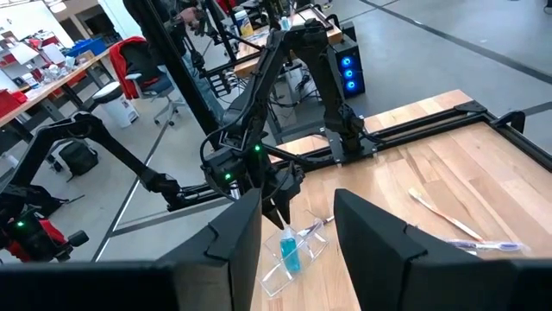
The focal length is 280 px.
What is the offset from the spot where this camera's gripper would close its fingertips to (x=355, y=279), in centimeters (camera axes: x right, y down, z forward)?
(1.5, 2.1, -2.2)

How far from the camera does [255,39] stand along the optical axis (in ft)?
7.248

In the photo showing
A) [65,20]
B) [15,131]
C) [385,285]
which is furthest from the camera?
[65,20]

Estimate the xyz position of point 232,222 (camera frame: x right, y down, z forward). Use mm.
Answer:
(-11, 18, 74)

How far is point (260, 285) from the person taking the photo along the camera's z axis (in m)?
0.628

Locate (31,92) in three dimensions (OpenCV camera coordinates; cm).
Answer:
(-309.8, -78.0, 353.8)

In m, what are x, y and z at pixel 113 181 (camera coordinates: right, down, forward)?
(-1.819, 0.321, 3.143)

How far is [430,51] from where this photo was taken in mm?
2961

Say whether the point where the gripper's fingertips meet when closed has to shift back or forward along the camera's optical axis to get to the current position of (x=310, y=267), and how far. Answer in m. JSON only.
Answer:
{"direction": "forward", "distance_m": 0.511}

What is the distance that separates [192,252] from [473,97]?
105.27 inches

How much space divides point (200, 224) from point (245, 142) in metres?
1.764

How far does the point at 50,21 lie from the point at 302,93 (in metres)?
4.463

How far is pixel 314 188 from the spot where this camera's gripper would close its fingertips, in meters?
0.707

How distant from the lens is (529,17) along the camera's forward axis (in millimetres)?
2797

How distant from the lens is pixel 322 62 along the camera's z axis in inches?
25.11

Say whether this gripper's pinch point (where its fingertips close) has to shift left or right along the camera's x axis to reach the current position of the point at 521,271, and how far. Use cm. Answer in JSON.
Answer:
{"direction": "right", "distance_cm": 2.1}

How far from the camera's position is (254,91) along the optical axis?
53.0cm

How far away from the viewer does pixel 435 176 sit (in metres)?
0.689

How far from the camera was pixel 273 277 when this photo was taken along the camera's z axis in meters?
0.632

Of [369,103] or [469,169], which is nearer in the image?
[469,169]

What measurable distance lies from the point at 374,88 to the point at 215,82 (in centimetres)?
158.6

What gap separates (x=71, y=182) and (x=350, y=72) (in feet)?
11.742

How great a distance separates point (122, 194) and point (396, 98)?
111.24 inches

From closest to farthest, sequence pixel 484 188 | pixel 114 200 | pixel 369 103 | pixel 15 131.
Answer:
1. pixel 484 188
2. pixel 369 103
3. pixel 114 200
4. pixel 15 131

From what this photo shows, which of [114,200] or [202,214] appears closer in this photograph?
[202,214]

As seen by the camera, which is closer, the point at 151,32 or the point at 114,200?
the point at 151,32

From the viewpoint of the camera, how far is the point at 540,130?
5.668 ft
